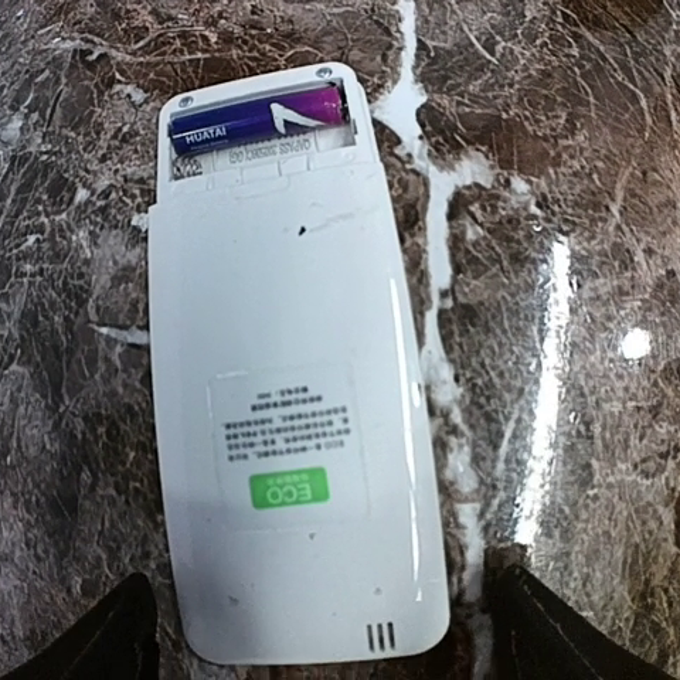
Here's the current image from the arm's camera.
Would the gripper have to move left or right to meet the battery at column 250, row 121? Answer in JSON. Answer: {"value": "left"}
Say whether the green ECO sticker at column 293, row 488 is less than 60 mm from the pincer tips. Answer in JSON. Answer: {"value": true}
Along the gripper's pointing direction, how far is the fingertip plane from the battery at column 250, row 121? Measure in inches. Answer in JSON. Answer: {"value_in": 2.4}
